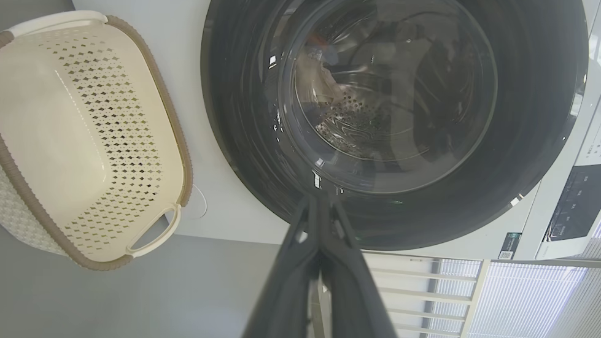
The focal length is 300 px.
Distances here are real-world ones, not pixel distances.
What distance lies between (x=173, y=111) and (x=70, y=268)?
0.27 metres

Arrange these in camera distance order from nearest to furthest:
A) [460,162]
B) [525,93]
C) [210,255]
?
[525,93] → [460,162] → [210,255]

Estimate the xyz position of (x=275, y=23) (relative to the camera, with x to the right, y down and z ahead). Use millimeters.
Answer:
(-29, -172, 348)

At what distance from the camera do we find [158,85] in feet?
1.43

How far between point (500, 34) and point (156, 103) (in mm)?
460

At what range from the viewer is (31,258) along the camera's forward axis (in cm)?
40.1

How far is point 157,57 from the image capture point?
42.5 centimetres

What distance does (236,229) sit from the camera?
58.8 cm

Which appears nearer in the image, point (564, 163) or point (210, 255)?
point (564, 163)

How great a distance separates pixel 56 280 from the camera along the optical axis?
1.426 feet

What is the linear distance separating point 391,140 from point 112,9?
421 millimetres

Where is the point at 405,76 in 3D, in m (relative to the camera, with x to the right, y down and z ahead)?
(0.138, -0.121, 0.377)

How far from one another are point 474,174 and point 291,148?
25.4 cm

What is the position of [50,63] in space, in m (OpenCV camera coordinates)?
(-0.335, -0.142, 0.411)

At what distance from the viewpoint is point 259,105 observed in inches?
15.75

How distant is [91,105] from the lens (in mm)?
463

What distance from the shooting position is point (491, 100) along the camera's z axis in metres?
0.34

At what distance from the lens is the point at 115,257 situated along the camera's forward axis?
387mm

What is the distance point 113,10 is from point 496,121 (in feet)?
1.70

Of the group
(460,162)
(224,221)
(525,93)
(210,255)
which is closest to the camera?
(525,93)

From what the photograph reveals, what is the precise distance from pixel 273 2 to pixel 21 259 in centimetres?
43.4
